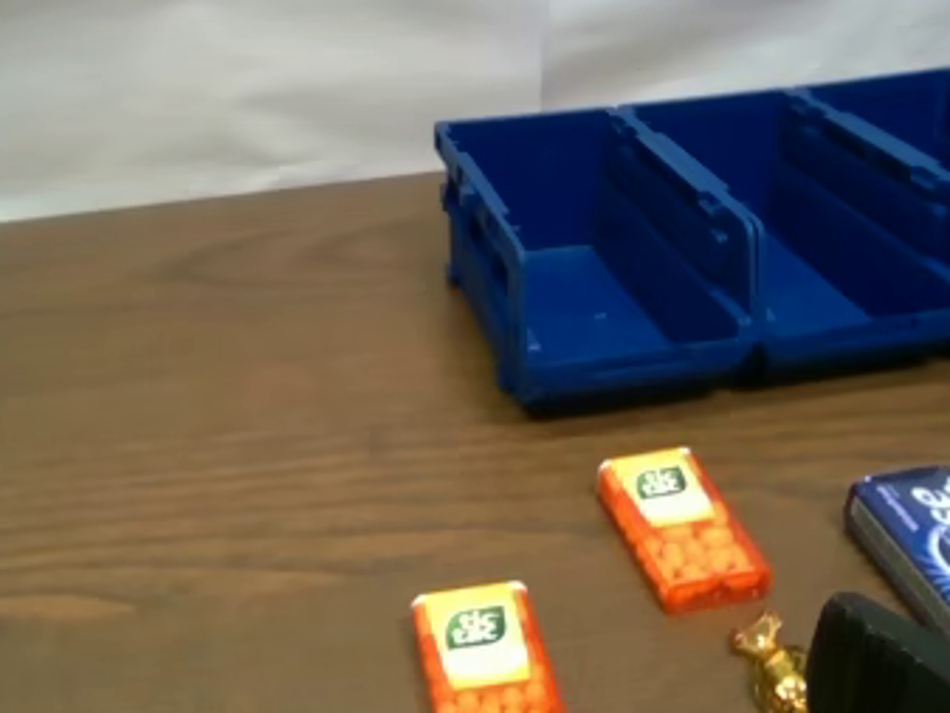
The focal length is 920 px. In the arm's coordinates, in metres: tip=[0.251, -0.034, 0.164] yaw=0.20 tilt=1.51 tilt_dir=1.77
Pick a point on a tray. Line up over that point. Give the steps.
Tray: pixel (624, 376)
Spot straight below the gripper: below the picture
Gap right in the picture ≈ 0.090 m
Gap up in the picture ≈ 0.254 m
Picture right, in the arm's axes = (cos(yaw), sin(yaw)) = (cos(0.20), sin(0.20)) = (0.980, 0.199)
Picture up, in the arm's axes = (-sin(yaw), cos(yaw)) = (-0.199, 0.980)
Move = gap right × picture right + gap up × picture up = 0.090 × (0.980, 0.199) + 0.254 × (-0.199, 0.980) = (0.038, 0.267) m
Target = tip + move = (0.251, -0.034) + (0.038, 0.267) = (0.289, 0.233) m
Length of the move = √(0.038² + 0.267²) = 0.270 m
Lined up already (within 0.02 m)? 0.270 ≥ 0.02, so no
